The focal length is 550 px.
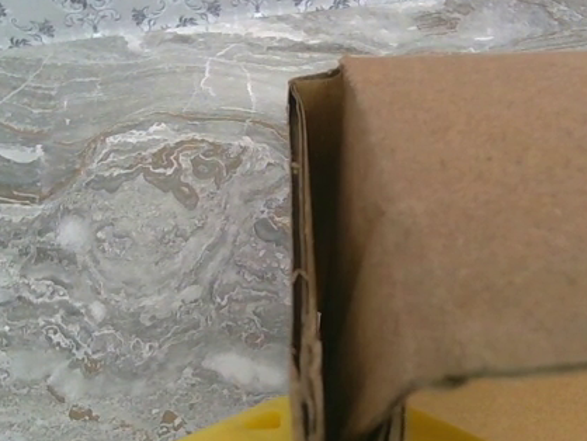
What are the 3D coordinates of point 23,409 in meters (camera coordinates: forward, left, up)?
(0.216, 0.104, -0.073)

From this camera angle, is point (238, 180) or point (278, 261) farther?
point (238, 180)

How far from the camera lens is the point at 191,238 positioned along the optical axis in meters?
0.266

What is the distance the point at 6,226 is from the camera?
0.893ft

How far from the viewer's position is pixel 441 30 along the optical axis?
0.374m

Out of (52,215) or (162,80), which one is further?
(162,80)

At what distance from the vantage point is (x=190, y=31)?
37.7cm

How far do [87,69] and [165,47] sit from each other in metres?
0.051

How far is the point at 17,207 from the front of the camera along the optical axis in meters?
0.280

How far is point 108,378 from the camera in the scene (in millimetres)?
223

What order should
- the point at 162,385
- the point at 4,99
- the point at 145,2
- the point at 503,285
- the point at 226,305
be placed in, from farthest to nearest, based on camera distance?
the point at 145,2
the point at 4,99
the point at 226,305
the point at 162,385
the point at 503,285

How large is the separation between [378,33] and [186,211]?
191 mm

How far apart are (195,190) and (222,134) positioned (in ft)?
0.141

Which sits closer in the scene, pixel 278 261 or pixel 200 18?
pixel 278 261

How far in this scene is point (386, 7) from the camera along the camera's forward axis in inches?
15.43

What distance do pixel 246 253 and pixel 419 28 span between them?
216 millimetres

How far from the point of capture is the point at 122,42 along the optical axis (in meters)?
0.368

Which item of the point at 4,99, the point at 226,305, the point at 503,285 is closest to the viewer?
the point at 503,285

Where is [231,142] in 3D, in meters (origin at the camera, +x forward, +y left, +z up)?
(0.307, 0.034, 0.043)

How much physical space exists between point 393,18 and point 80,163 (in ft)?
0.756

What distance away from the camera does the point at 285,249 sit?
26.1 cm

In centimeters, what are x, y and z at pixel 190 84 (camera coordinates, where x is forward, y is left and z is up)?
(33.9, 6.3, 8.3)
